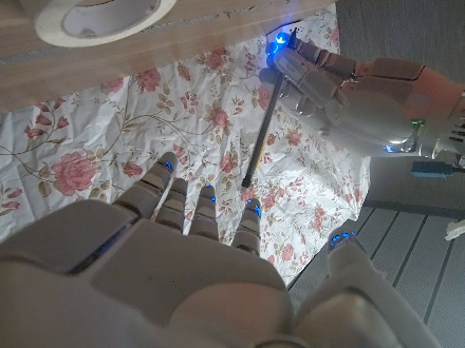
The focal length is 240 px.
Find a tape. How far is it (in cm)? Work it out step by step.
Position in the image: (84, 14)
Edge pixels: (28, 15), (164, 15)
Size in pixels = 164 − 28 = 136 px
Actual size ≈ 10.9 cm
Depth = focal length × actual size / size in pixels = 240 × 10.9 / 136 = 19.2 cm
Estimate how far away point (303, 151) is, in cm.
89.2
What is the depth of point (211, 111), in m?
0.675
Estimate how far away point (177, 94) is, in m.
0.620
